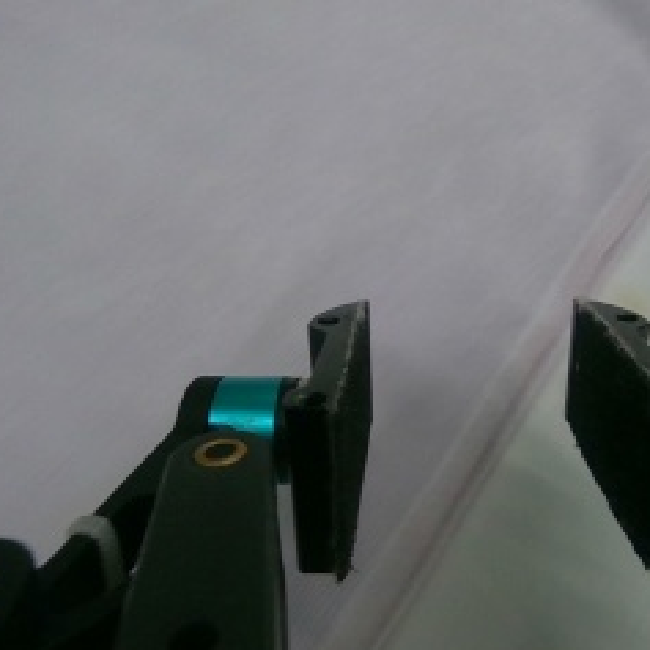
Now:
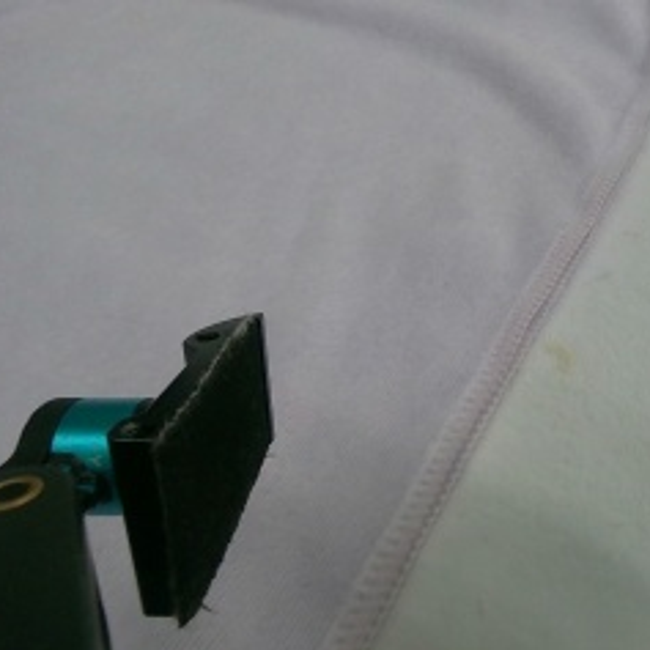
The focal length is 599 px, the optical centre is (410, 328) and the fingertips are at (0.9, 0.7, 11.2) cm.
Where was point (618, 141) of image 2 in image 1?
out of view
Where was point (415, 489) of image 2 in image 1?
[465, 435]
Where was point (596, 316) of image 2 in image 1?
out of view
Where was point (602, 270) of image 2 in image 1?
out of view
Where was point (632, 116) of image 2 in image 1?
out of view
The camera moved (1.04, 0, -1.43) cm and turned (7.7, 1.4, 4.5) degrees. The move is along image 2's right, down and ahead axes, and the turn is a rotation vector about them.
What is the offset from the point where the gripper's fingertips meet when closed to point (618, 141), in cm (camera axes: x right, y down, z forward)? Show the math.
Match in image 1: out of view, so can't triangulate
Depth by eye ≈ 21.6 cm
Right of the camera = (x − centre x) × depth ÷ focal length = (618 − 410) × 21.6 ÷ 599 = 7.5 cm
Down from the camera = (y − centre y) × depth ÷ focal length = (141 − 328) × 21.6 ÷ 599 = -6.7 cm
Offset = (right, down, depth) − fingertips = (7.5, -6.7, 21.6) − (0.9, 0.7, 11.2) = (6.6, -7.4, 10.4) cm
Between the fingers? no
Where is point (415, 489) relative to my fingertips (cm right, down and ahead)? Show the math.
Match in image 1: (465, 435)
Lens distortion: small
With the camera's turn undone = (465, 435) rotated by (-7.7, -1.4, -4.5) degrees = (464, 516)
Parallax in x = 464 − 415 = 49 px
Pixels from centre = 464 − 410 = 54 px
Depth = (focal length × move right − pixels from centre × move ahead) ÷ parallax = (599 × 1.04 − 54 × (-1.43)) ÷ 49 = (622.96 − (-77.22)) ÷ 49 = 700.18 ÷ 49 = 14.3 cm
Right of the camera = (x − centre x) × depth ÷ focal length = (415 − 410) × 14.3 ÷ 599 = 0.1 cm
Down from the camera = (y − centre y) × depth ÷ focal length = (489 − 328) × 14.3 ÷ 599 = 3.8 cm
Offset = (right, down, depth) − fingertips = (0.1, 3.8, 14.3) − (0.9, 0.7, 11.2) = (-0.8, 3.1, 3.1) cm
Between the fingers? no
